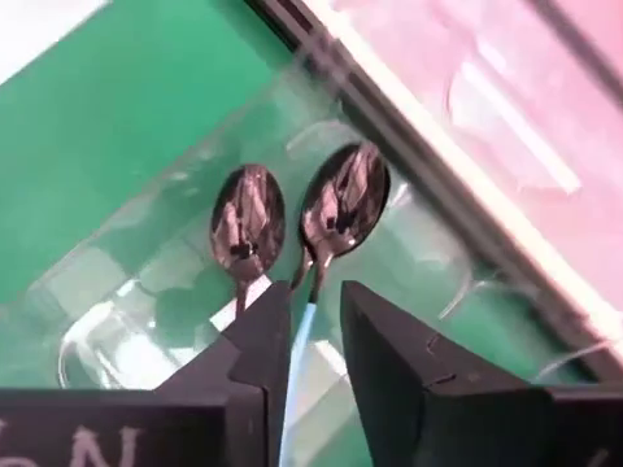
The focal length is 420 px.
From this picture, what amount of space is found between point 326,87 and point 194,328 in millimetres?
166

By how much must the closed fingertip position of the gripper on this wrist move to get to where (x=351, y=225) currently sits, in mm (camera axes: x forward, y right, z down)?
(124, 18, -23)

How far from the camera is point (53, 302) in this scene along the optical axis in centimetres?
22.7

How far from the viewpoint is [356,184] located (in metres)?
0.230

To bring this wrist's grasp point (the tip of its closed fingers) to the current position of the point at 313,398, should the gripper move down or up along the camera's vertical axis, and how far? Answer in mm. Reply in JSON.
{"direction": "down", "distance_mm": 79}

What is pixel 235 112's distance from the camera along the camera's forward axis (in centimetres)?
25.7

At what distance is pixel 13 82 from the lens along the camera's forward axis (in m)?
0.234

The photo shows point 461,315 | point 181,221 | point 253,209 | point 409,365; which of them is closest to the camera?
point 409,365

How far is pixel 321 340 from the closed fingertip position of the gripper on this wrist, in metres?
0.150

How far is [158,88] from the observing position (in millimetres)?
250

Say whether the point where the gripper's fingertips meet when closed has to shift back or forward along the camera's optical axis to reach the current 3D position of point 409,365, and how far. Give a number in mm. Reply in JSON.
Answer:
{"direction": "back", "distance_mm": 43}

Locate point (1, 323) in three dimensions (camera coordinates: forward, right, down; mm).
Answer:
(221, -171, 50)

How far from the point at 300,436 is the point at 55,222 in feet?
0.616

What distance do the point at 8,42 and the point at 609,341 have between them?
410mm

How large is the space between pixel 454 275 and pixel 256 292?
125 mm

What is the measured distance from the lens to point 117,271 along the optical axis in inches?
9.26

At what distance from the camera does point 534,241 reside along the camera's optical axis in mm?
274

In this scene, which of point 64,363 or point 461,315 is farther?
point 461,315

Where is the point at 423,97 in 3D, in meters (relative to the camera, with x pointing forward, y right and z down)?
(0.274, 0.071, -0.087)

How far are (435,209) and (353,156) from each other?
73mm

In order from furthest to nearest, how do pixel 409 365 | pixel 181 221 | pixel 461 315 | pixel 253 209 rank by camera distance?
pixel 461 315 > pixel 181 221 > pixel 253 209 > pixel 409 365

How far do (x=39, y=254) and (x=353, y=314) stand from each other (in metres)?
0.211

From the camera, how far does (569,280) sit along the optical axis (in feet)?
0.908

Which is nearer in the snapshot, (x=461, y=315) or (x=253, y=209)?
(x=253, y=209)

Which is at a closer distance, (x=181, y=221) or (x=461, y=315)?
(x=181, y=221)

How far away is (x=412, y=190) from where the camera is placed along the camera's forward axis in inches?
10.65

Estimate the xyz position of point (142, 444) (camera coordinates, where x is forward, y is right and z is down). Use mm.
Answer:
(34, -14, 17)
